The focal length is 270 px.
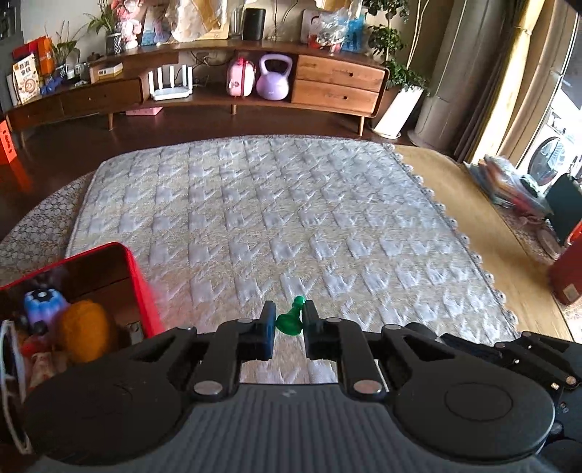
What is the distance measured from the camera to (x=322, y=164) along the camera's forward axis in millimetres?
409

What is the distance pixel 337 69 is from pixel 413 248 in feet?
4.287

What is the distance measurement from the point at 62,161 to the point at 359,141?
1.583 metres

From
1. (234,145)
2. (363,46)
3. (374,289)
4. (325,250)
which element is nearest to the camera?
(374,289)

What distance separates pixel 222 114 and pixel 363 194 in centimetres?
147.0

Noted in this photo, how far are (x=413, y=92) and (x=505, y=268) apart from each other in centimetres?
146.8

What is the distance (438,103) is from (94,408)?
1920 millimetres

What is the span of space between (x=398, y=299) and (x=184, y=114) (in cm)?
169.1

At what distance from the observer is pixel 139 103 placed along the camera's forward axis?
1.231 metres

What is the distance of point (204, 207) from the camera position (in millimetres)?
315

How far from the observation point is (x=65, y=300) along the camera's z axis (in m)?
0.175

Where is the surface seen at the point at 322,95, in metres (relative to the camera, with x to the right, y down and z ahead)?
(0.190, -0.814, 1.352)

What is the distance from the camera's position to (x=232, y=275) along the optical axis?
0.262 meters

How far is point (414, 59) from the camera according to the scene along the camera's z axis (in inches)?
51.38

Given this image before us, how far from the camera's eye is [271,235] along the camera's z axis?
301 mm

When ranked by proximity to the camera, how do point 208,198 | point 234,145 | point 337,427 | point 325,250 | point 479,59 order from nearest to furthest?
point 337,427
point 325,250
point 208,198
point 234,145
point 479,59

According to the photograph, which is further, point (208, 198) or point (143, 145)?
point (143, 145)

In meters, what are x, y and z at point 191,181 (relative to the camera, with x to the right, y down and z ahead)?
(-0.127, -0.080, 0.337)

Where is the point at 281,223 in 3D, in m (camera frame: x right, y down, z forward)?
(-0.008, -0.022, 0.315)

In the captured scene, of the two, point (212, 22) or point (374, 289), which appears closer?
point (374, 289)

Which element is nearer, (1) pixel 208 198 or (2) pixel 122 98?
(1) pixel 208 198

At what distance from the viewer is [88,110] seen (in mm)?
1153

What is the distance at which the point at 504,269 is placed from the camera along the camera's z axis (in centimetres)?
32.3
